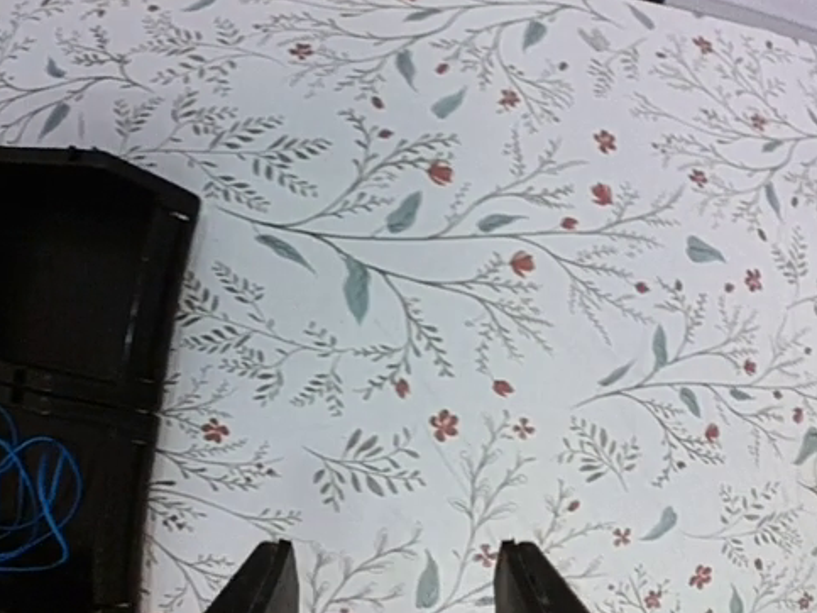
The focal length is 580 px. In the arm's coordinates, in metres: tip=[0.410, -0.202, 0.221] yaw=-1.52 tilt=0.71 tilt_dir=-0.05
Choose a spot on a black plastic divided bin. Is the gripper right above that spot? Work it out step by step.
Black plastic divided bin: pixel (31, 270)
Where the gripper would land: (366, 473)
Error right in the picture ≈ -0.215 m
Error up in the picture ≈ 0.112 m
Picture right, in the arm's axes = (cos(yaw), sin(yaw)) = (cos(-1.52), sin(-1.52)) = (0.051, -0.999)
Picture up, in the arm's axes = (-sin(yaw), cos(yaw)) = (0.999, 0.051)
Move = error right × picture right + error up × picture up = -0.215 × (0.051, -0.999) + 0.112 × (0.999, 0.051) = (0.101, 0.220) m
Target = tip + move = (0.410, -0.202) + (0.101, 0.220) = (0.511, 0.018) m
Length of the move = √(0.101² + 0.220²) = 0.242 m
Lined up (within 0.02 m)? 0.242 ≥ 0.02, so no
